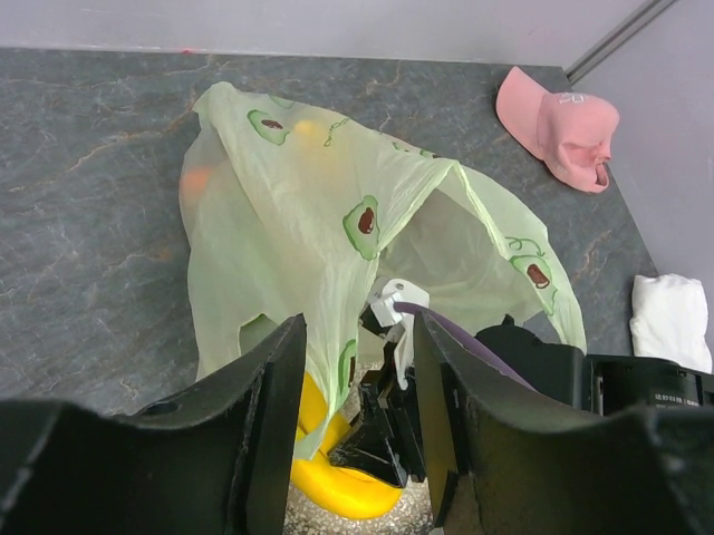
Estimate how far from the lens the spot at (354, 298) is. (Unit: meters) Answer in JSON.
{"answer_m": 0.314}
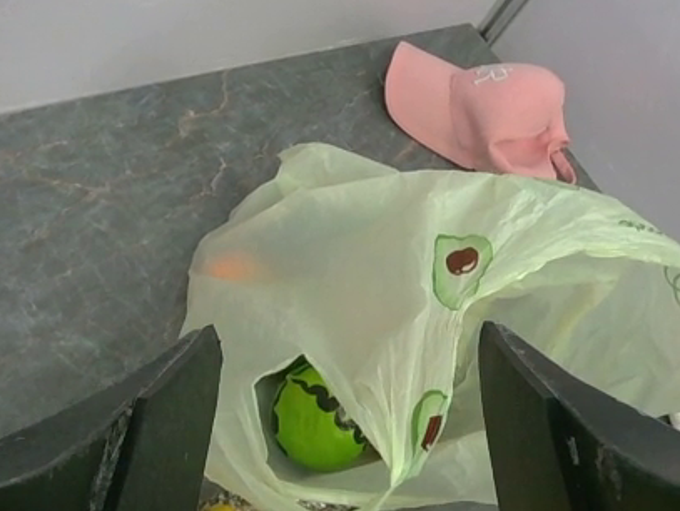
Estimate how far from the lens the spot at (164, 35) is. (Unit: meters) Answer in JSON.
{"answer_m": 0.613}
